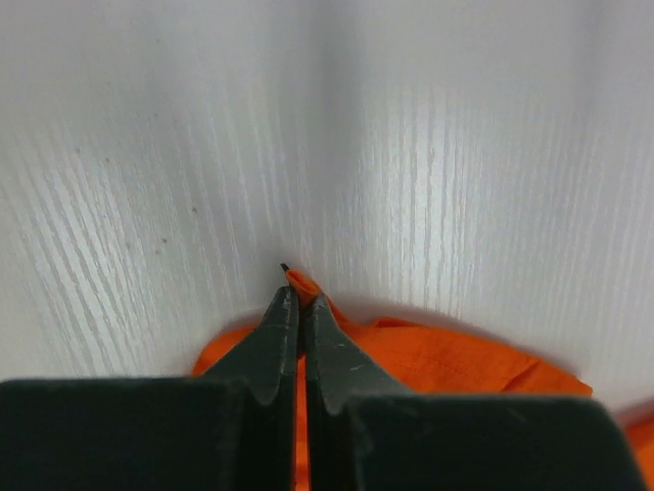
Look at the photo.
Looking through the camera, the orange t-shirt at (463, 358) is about 16.7 centimetres away.
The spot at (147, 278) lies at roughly 13.9 centimetres from the camera.
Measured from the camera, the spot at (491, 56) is 13.2 centimetres away.
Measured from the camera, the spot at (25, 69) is 11.1 centimetres away.
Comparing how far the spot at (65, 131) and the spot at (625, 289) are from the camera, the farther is the spot at (625, 289).
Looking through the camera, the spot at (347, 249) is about 14.7 centimetres away.
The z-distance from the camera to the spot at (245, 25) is 11.7 centimetres.
